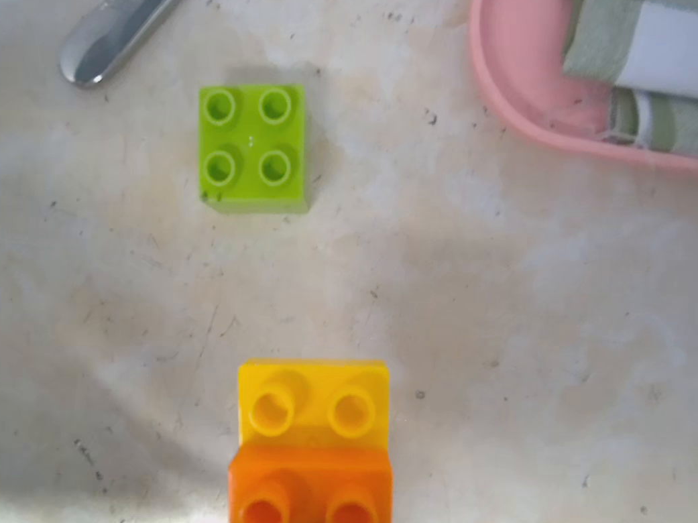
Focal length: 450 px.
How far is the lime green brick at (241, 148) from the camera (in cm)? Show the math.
Actual size ≈ 3.2 cm
Endpoints: (199, 148), (306, 148)
Size in pixels = 306 - 199 = 107 px
Distance = focal length × actual size / size in pixels = 450 × 3.2 / 107 = 13.5 cm
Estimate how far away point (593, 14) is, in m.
0.125
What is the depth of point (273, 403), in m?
0.088
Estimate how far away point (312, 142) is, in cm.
15.0
